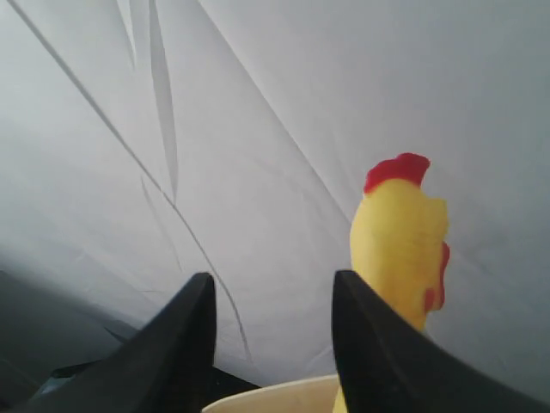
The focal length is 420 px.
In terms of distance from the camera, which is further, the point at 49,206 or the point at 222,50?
the point at 49,206

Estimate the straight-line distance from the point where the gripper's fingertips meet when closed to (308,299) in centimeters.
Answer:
35.8

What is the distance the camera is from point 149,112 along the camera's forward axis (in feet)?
1.197

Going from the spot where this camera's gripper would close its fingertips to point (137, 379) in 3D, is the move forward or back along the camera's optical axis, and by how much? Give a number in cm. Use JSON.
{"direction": "back", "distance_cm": 5.2}

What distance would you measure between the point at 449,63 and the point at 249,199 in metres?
0.204

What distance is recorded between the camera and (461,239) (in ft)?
1.177

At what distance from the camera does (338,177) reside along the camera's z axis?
357 mm

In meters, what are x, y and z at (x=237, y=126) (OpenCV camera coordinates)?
(-0.030, -0.052, 0.352)

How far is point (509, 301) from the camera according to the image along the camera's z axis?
1.265 feet

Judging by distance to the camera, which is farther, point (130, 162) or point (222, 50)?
point (130, 162)

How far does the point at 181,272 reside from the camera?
1.617 feet

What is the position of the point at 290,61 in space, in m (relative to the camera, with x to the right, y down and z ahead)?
(0.012, -0.092, 0.307)

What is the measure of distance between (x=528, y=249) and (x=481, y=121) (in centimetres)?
12.5

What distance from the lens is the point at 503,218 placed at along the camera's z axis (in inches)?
13.16

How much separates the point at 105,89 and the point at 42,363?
103.2 centimetres

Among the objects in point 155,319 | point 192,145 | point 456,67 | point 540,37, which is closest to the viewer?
point 155,319

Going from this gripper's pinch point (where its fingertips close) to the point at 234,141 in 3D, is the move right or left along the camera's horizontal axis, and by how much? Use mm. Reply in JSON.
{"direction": "left", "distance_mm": 33}

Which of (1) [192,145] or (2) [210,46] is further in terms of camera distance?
(1) [192,145]

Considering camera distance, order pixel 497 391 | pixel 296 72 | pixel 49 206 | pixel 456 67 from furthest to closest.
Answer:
pixel 49 206
pixel 296 72
pixel 456 67
pixel 497 391

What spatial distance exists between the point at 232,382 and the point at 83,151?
1.428 ft

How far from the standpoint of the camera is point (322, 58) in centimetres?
29.8

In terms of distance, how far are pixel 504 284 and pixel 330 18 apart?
0.273 metres

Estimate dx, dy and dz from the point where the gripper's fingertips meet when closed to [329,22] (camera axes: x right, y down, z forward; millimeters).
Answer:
(38, -142, 163)

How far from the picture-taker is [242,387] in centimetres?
65.8

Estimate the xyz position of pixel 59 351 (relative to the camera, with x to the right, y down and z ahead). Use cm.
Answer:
(-52.4, 40.0, 104.9)

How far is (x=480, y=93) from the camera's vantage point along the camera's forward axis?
0.925ft

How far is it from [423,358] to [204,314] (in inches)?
1.96
